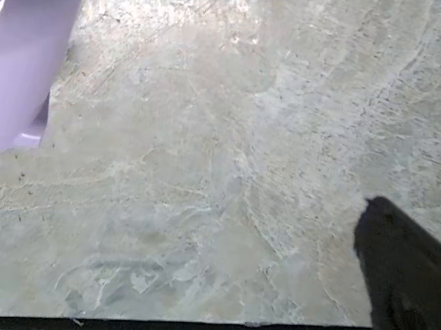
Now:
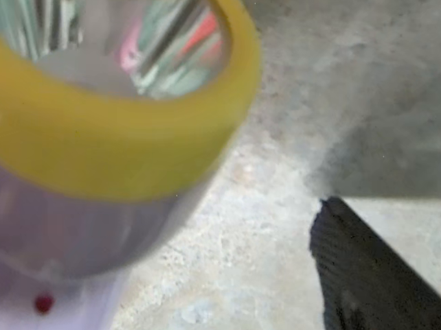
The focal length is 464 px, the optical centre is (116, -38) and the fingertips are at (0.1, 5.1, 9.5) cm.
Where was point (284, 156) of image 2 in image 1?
out of view
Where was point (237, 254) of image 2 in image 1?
[171, 11]
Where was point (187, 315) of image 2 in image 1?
[133, 75]
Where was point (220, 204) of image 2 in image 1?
out of view
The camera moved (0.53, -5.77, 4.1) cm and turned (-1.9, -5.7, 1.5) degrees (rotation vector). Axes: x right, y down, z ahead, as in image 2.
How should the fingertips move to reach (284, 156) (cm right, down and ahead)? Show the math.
Match in image 1: out of view, so can't triangulate
Depth by eye ≈ 10.0 cm
Right of the camera ≈ 3.6 cm
Down from the camera ≈ 3.9 cm
Offset = (right, down, depth) - fingertips = (3.6, 3.9, 10.0) - (0.1, 5.1, 9.5) = (3.5, -1.2, 0.5) cm
Between the fingers? maybe
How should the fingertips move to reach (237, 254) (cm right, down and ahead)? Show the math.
Match in image 1: (171, 11)
Lens distortion: small
Without the rotation = (171, 11) rotated by (1.9, 5.7, -1.5) degrees = (219, -6)
Parallax in y = -6 - 254 = -260 px
Pixels from centre = -6 - (-38) = 32 px
Depth = (focal length · move down - pixels from centre · move ahead) / parallax = (464 · (-5.77) - 32 · 4.1) / (-260) = (-2677.28 - 131.2) / (-260) = -2808.48 / (-260) = 10.8 cm
Right of the camera ≈ 2.8 cm
Down from the camera ≈ 6.4 cm
Offset = (right, down, depth) - fingertips = (2.8, 6.4, 10.8) - (0.1, 5.1, 9.5) = (2.7, 1.3, 1.3) cm
Between the fingers? maybe
